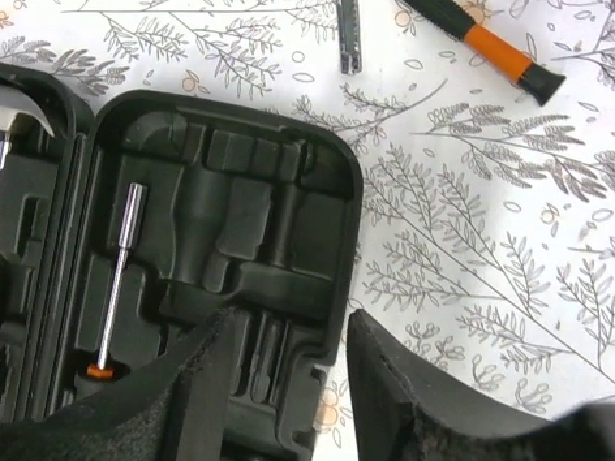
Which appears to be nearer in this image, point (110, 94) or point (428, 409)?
point (428, 409)

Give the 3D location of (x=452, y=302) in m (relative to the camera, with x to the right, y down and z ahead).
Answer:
(0.071, 0.036, 0.252)

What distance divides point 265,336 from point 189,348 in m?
0.140

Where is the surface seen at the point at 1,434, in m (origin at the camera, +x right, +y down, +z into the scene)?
(-0.023, 0.016, 0.037)

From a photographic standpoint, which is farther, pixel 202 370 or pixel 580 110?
pixel 580 110

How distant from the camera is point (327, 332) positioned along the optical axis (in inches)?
9.18

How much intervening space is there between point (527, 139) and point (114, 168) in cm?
20.8

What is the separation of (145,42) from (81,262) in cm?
12.7

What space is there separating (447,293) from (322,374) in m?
0.074

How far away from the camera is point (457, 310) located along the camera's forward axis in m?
0.252

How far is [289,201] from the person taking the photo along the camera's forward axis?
0.816ft

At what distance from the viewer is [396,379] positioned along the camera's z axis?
0.090 metres

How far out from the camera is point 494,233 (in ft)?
0.816

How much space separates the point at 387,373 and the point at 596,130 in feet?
0.665

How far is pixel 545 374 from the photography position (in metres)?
0.243

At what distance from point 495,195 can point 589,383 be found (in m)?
0.099

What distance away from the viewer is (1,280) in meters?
0.291

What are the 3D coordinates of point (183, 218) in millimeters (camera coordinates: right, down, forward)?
(-65, -6, 266)

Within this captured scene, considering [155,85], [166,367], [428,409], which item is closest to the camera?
[428,409]

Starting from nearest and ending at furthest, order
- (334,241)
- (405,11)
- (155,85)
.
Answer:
(334,241) < (405,11) < (155,85)

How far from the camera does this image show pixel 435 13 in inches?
9.71

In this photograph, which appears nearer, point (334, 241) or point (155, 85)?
point (334, 241)

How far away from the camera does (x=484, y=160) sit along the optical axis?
0.250m
